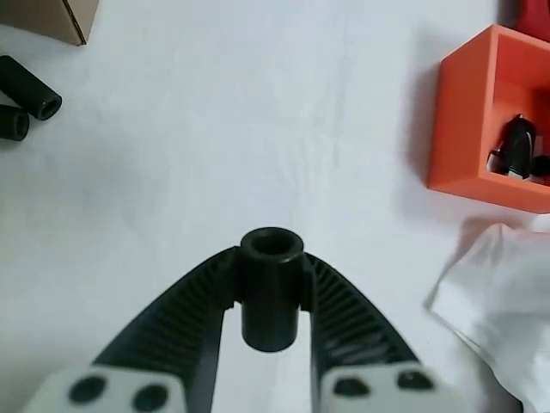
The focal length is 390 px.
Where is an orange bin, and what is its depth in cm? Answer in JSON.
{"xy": [481, 112], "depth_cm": 23.6}
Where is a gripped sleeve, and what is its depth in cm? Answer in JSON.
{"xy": [271, 297], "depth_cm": 12.1}
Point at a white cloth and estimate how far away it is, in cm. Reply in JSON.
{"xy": [498, 284], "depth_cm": 26.1}
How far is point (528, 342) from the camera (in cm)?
24.9
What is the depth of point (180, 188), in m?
0.234
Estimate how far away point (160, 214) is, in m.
0.230
